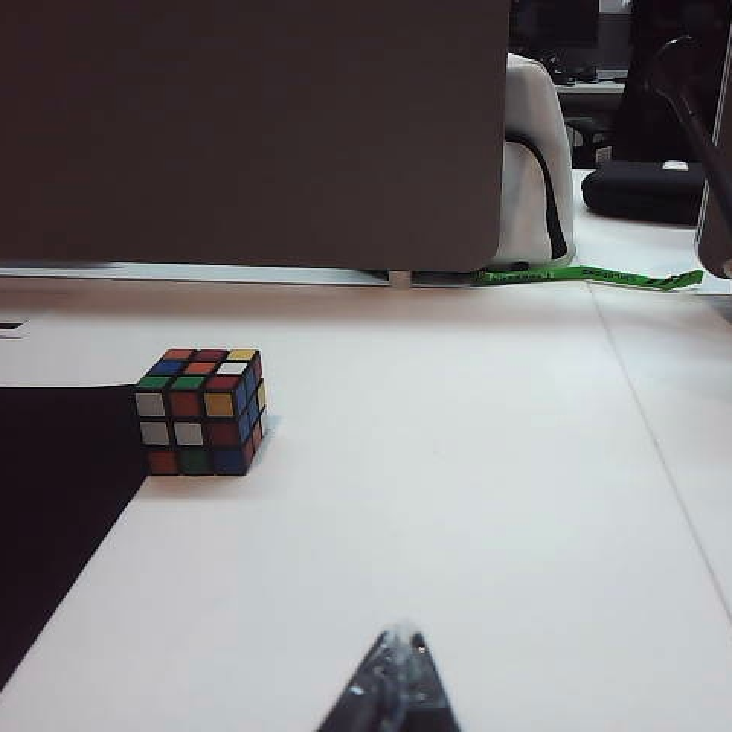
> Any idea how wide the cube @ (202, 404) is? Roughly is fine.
73 mm.
